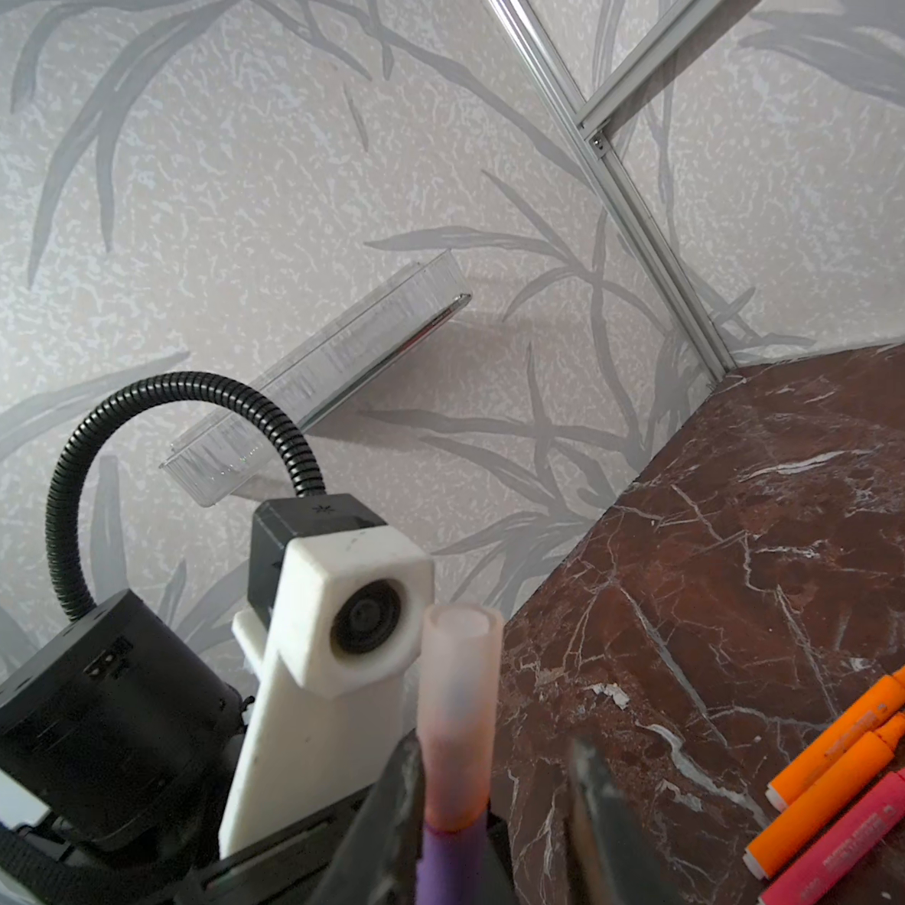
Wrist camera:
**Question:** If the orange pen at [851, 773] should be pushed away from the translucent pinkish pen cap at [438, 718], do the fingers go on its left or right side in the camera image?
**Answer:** left

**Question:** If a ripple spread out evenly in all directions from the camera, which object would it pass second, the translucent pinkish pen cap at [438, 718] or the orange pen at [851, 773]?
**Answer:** the orange pen

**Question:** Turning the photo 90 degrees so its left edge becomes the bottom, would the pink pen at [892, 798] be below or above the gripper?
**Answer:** above

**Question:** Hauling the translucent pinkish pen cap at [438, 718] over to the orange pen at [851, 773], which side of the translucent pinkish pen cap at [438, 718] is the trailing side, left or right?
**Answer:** left

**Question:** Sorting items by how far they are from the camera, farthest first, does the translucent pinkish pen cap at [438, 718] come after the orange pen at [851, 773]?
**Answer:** yes

